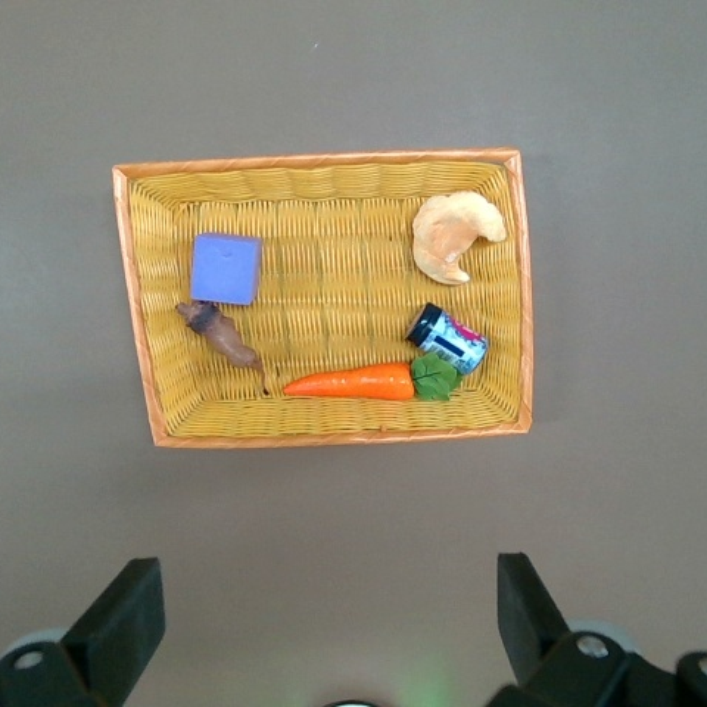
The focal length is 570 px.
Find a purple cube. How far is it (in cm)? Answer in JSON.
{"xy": [227, 261], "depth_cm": 54.6}
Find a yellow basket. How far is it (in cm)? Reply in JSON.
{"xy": [342, 286], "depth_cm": 58.1}
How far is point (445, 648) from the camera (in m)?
0.658
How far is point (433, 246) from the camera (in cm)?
53.7
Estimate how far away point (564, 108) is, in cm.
55.4
